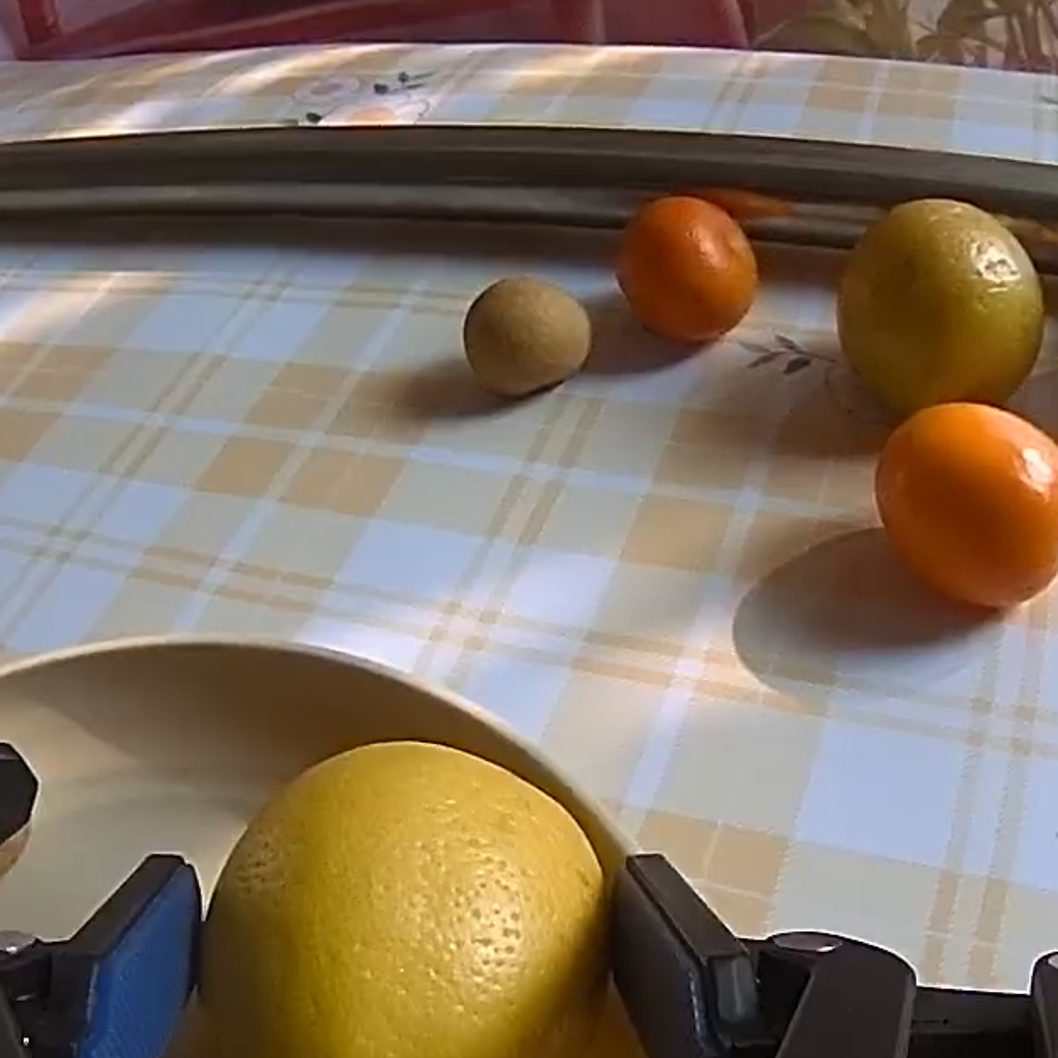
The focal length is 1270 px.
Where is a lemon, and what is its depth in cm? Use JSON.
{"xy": [402, 937], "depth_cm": 11.9}
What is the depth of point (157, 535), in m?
0.291
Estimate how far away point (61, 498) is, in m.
0.309
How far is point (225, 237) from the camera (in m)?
0.383
